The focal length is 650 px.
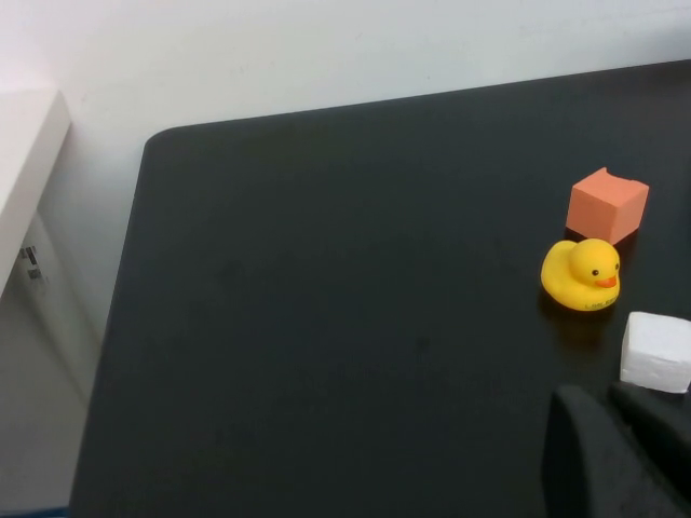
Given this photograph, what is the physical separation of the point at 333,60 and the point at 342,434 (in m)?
0.404

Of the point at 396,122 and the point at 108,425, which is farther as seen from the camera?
the point at 396,122

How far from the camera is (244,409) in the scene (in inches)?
15.35

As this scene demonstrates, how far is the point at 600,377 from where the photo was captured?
38.8 cm

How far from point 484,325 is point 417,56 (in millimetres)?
334

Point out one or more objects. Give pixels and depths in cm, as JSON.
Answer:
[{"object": "white cube", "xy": [654, 352], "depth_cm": 36.5}]

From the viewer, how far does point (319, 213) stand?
53.6cm

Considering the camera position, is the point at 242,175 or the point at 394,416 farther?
the point at 242,175

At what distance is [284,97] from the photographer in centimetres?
66.3

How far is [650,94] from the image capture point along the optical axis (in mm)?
646

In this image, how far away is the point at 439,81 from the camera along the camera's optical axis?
2.202ft

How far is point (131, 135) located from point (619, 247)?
18.66 inches

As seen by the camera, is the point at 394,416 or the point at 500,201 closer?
the point at 394,416

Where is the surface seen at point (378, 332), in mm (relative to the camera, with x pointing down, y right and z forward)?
(44, 20, 428)

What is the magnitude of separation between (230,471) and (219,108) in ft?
1.351

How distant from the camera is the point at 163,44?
0.618 m

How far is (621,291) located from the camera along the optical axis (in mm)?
438

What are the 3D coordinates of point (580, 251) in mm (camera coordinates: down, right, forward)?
(-9, 149, 424)
